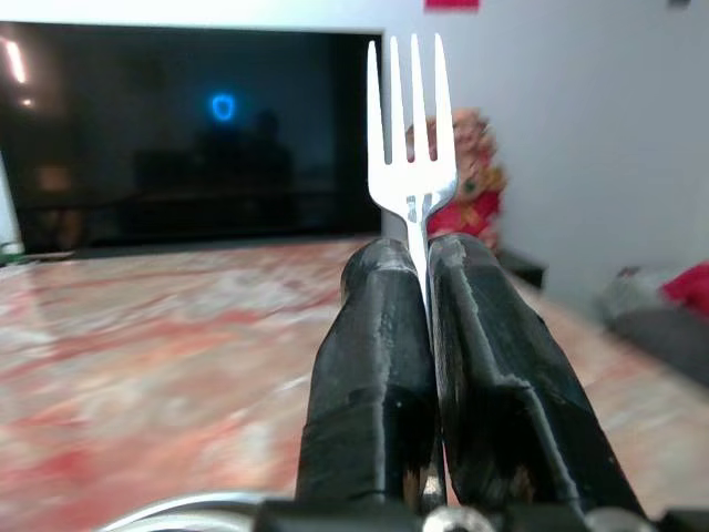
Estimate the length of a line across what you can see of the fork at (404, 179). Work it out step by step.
Real size: about 2.3 cm
Endpoints: (368, 179), (455, 179)
Size in the image = 455 - 368 = 87 px
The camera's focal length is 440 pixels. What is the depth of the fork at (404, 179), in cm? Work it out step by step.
Distance = focal length * real size / size in the image = 440 * 2.3 / 87 = 11.6 cm
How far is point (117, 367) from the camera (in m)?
0.445
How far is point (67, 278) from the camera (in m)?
0.783
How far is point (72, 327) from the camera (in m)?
0.539
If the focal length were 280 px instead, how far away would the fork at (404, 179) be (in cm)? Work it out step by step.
Distance = focal length * real size / size in the image = 280 * 2.3 / 87 = 7.4 cm
